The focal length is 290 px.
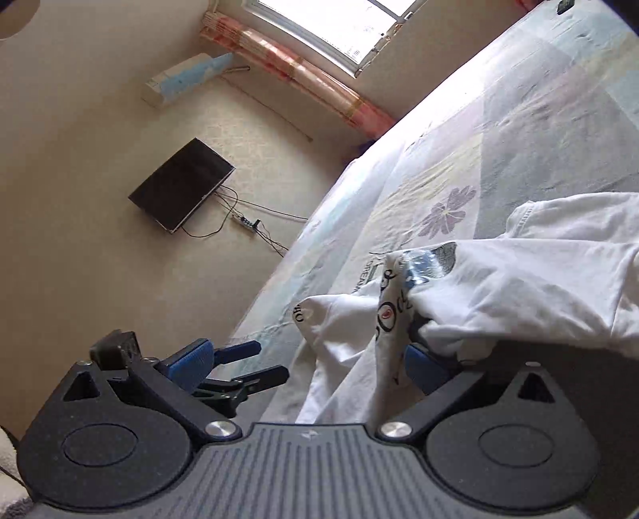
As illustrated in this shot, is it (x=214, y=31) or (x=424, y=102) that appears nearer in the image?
(x=424, y=102)

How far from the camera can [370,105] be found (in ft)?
7.437

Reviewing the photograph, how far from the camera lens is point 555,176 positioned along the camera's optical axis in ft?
0.704

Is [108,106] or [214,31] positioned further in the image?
[214,31]

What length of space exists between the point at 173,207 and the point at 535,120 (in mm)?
1995

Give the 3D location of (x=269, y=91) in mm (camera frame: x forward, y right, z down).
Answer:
(2523, -387, -1810)

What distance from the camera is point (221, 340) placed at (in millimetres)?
1832

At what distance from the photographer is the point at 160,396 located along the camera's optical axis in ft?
0.212

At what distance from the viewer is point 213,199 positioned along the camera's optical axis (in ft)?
6.813

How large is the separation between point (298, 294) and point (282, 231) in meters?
1.517

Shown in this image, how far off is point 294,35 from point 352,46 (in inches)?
21.67

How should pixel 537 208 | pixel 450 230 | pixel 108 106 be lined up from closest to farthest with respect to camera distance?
pixel 537 208 → pixel 450 230 → pixel 108 106

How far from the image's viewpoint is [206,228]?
1999 mm

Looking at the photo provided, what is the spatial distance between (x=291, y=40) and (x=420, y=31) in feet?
3.903

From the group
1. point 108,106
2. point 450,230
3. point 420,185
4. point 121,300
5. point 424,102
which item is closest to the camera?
point 450,230

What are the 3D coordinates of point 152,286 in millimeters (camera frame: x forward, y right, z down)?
(1728, -1003, 78)

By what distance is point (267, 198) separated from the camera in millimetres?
2282

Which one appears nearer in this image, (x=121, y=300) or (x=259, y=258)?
(x=121, y=300)

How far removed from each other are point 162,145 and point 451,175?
2251mm

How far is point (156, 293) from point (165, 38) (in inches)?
94.56

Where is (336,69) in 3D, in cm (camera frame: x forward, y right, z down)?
(220.9, 24.6, -184.1)

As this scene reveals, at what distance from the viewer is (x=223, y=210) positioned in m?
2.088

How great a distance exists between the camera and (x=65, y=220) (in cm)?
151.6
